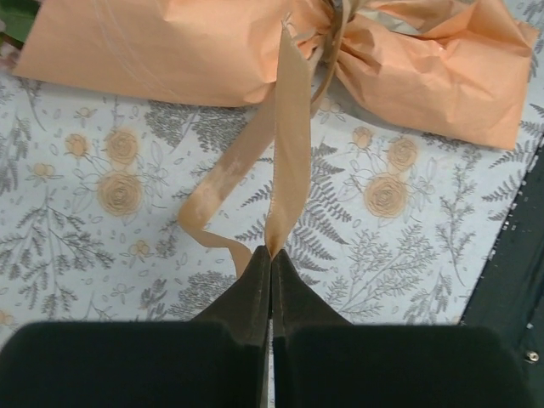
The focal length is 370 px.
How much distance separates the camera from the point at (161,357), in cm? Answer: ~3.2 cm
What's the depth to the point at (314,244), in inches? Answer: ~13.1 in
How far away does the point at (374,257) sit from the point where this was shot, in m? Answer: ~0.334 m
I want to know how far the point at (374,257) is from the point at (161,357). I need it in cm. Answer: ~32.1 cm
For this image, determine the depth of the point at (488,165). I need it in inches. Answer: ~13.0 in
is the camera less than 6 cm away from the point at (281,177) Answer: No
